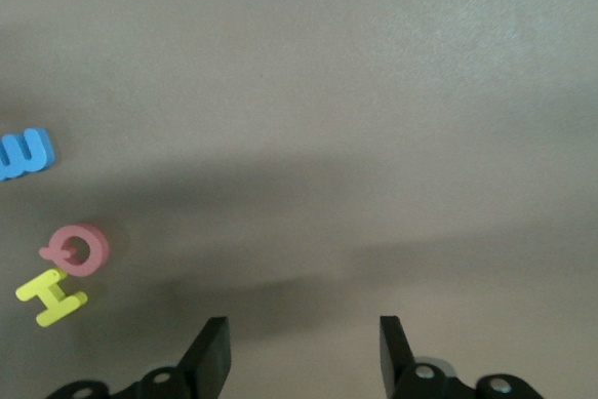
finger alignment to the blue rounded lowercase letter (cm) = 16.7 to the left and 7.1 up
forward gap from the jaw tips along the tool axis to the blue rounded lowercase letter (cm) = 7.4
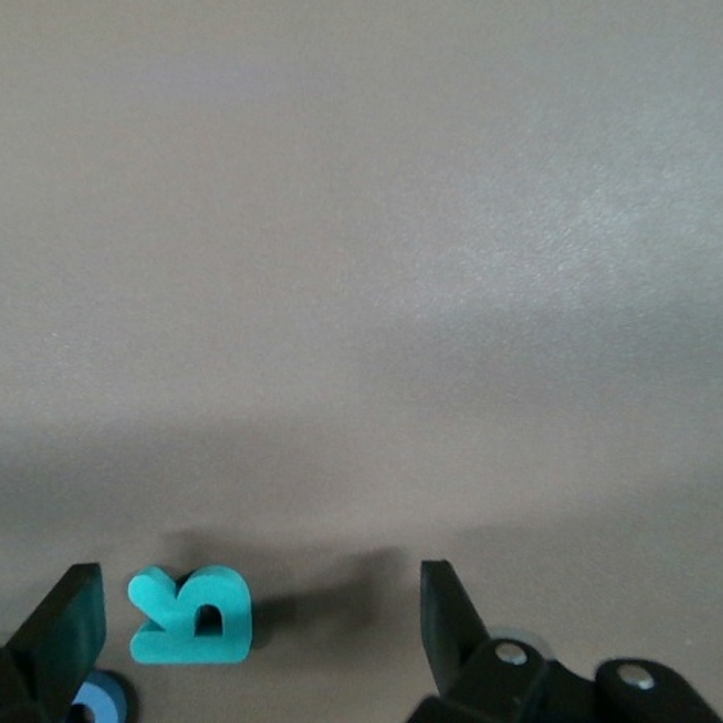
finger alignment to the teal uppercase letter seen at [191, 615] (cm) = 2.0 to the left and 1.3 down
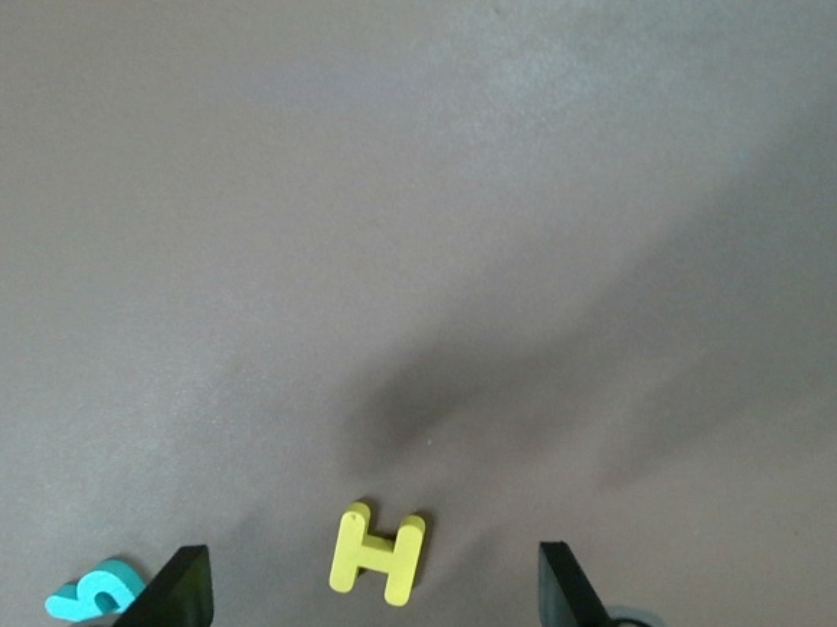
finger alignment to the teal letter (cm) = 10.8 to the left and 3.6 down
